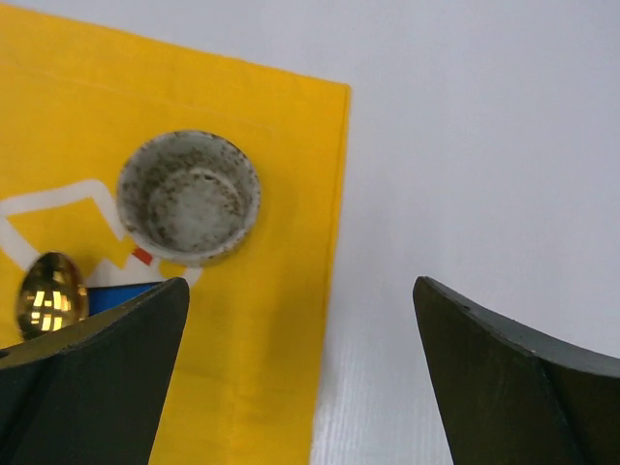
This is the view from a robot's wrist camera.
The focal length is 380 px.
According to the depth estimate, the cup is 22.8 centimeters from the camera.
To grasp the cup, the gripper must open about 7.1 centimeters.
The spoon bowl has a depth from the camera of 18.5 centimeters.
